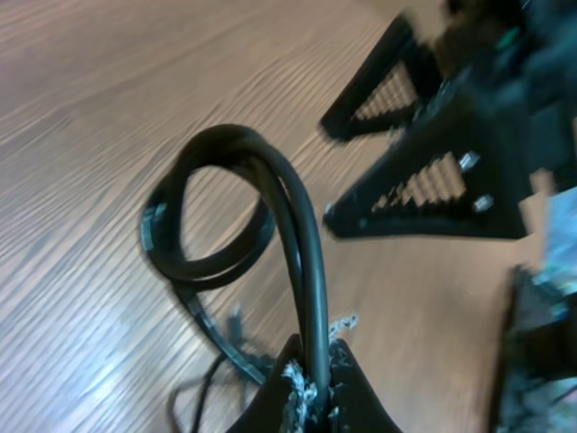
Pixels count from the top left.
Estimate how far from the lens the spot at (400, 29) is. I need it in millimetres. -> around 201 millimetres
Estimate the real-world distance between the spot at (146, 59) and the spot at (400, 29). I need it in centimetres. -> around 41.0 centimetres
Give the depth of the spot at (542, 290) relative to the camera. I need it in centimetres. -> around 54.0 centimetres
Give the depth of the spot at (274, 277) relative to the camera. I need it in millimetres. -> around 428 millimetres
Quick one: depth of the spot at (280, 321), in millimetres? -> around 404 millimetres
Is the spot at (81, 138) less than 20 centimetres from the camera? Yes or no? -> no
